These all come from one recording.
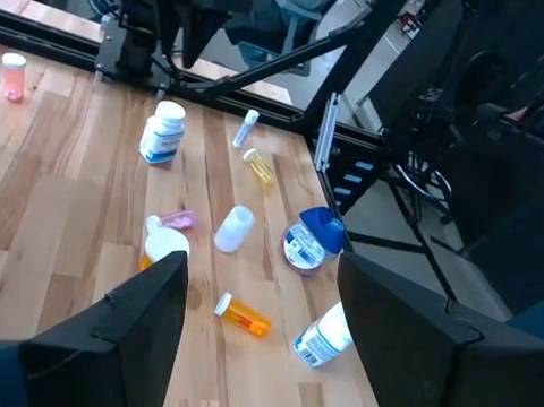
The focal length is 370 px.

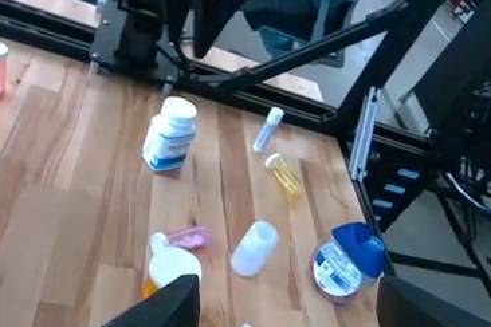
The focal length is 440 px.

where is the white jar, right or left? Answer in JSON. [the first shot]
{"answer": "left"}
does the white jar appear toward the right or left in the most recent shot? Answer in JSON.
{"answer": "left"}
